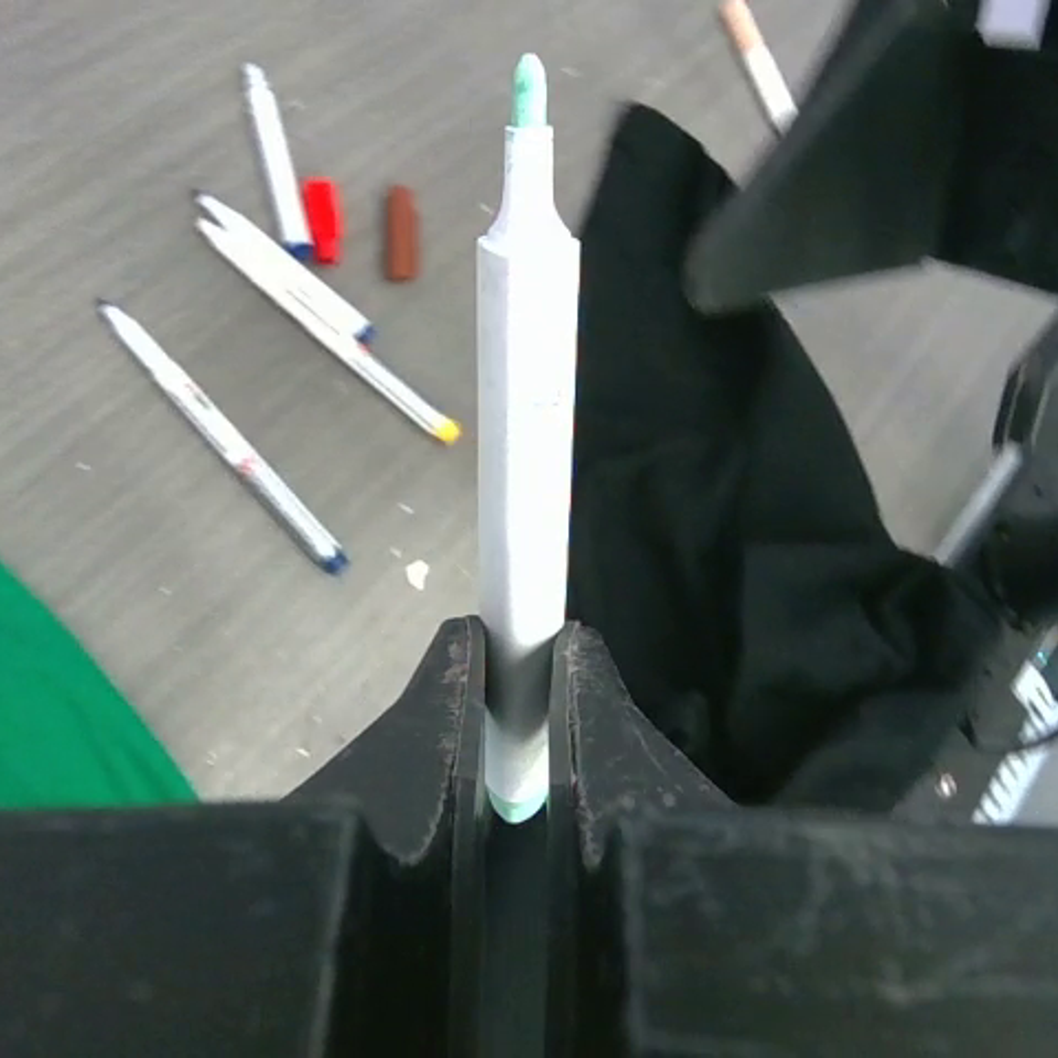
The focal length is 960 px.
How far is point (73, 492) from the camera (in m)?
0.336
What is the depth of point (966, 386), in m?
0.556
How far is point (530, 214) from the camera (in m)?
0.110
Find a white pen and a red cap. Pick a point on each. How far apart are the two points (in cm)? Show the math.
White pen: pixel (217, 428), depth ≈ 35.4 cm
Red cap: pixel (320, 192), depth ≈ 38.5 cm
Offset in the image plane ≈ 10.4 cm
Depth offset = 38.5 - 35.4 = 3.1 cm
Distance = sqrt(offset in the image plane^2 + depth offset^2) = sqrt(10.4^2 + 3.1^2) = 10.9 cm
